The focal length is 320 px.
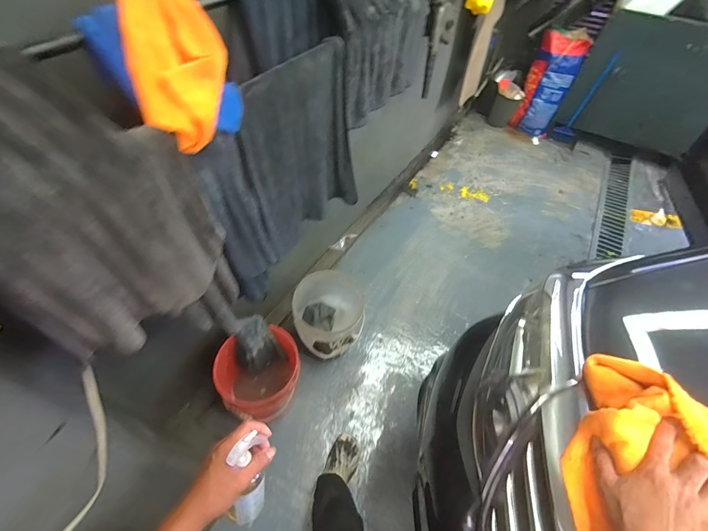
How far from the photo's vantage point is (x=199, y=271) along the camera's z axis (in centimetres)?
67.1

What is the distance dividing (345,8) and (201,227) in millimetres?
655

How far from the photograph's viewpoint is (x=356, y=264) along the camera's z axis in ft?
6.900

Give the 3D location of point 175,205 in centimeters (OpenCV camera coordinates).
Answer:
(-31.6, -10.5, 56.6)

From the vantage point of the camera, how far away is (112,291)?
552 mm

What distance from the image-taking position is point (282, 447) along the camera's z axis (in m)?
1.417

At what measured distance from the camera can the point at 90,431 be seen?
1.882 feet

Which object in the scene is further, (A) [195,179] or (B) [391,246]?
(B) [391,246]

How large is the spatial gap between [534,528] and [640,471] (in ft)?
0.572

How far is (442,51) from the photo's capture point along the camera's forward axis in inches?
85.41

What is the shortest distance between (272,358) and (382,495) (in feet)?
2.458

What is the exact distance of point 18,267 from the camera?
15.82 inches

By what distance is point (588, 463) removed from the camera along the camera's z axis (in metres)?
0.448

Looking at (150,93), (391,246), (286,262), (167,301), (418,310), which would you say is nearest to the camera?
(150,93)

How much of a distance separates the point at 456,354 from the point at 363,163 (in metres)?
1.311

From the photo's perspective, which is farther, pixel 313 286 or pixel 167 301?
pixel 313 286

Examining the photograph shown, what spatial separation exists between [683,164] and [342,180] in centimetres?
233.6

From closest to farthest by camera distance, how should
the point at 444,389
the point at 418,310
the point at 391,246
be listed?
the point at 444,389
the point at 418,310
the point at 391,246

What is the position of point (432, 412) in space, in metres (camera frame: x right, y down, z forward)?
(0.204, 0.380, 0.828)

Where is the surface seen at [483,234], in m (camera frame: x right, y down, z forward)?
(0.972, -0.229, 2.408)

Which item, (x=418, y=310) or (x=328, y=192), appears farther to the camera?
(x=418, y=310)

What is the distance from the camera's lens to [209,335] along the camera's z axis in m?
1.205

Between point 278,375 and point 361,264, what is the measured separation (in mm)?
893
